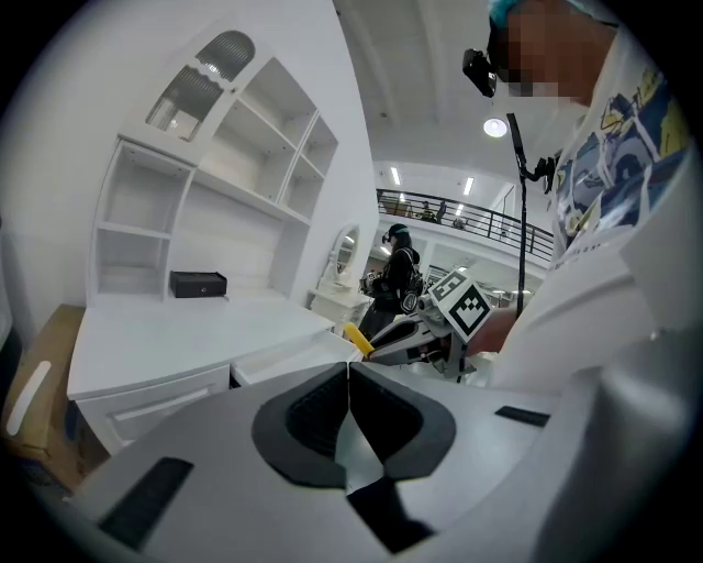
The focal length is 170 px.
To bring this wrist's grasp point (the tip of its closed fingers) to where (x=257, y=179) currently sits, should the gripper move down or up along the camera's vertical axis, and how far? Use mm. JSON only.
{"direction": "up", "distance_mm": 610}

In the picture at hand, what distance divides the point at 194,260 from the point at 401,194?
4.64 m

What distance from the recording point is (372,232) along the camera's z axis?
2492 millimetres

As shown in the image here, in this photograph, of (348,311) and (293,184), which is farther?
(348,311)

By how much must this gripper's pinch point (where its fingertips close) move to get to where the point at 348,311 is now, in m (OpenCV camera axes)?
(-0.006, 0.211, 1.335)

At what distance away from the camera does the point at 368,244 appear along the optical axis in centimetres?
246.8

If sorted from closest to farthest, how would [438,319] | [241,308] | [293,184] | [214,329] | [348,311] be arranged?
[438,319] → [214,329] → [241,308] → [293,184] → [348,311]

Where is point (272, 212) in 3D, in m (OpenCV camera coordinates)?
(-0.424, -0.389, 0.847)

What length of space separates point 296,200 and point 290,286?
0.57 meters

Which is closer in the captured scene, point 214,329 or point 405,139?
point 214,329

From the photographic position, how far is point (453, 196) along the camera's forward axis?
425.2cm

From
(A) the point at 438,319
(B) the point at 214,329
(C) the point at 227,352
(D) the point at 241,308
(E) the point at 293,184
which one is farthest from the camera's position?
(E) the point at 293,184

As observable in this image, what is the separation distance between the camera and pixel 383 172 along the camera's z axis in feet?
14.71

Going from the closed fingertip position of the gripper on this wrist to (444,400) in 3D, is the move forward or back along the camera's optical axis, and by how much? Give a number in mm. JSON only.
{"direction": "back", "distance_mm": 53}

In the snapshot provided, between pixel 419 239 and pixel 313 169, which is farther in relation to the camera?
pixel 419 239

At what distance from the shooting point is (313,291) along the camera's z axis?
1528mm

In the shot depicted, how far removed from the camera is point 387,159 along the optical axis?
3.90 metres

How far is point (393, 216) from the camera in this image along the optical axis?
12.670 ft

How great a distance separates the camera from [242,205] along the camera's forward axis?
29.18 inches

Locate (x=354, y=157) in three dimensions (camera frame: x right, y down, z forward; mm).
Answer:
(57, -1221, 1408)

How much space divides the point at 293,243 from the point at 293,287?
11.07 inches

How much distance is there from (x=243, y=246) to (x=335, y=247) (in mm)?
958

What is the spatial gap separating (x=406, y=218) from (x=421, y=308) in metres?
4.02

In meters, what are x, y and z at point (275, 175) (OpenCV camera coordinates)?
(-0.374, -0.544, 0.721)

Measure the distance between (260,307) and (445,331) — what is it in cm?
76.6

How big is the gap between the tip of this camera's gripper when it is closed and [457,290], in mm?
169

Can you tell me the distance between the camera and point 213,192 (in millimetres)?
589
